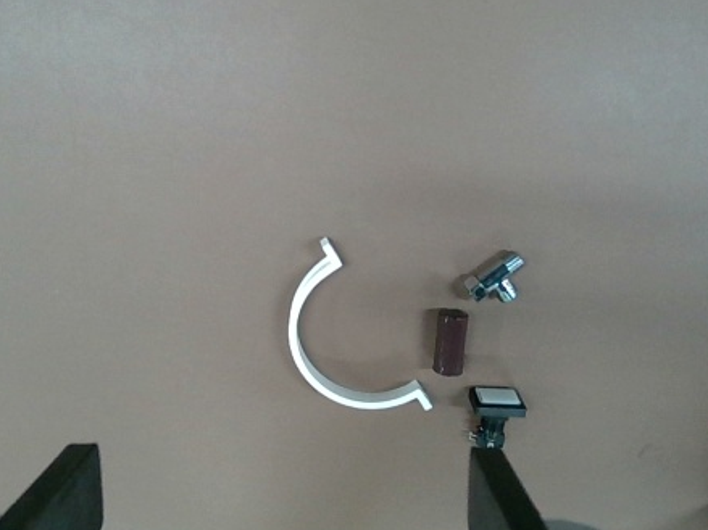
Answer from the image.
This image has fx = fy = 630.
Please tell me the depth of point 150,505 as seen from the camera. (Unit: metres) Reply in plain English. From the lens, point 150,505 is about 0.664 metres away.
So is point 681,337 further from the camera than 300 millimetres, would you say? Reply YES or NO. YES
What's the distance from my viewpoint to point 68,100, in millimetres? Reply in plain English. The range from the camera to point 68,100 is 555 millimetres.
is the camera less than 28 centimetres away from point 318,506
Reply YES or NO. NO
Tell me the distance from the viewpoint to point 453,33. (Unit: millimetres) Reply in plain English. The estimated depth of point 453,33 from the camera is 564 millimetres.
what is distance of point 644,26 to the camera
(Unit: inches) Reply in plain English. The distance from the camera to point 644,26 is 22.6 inches.
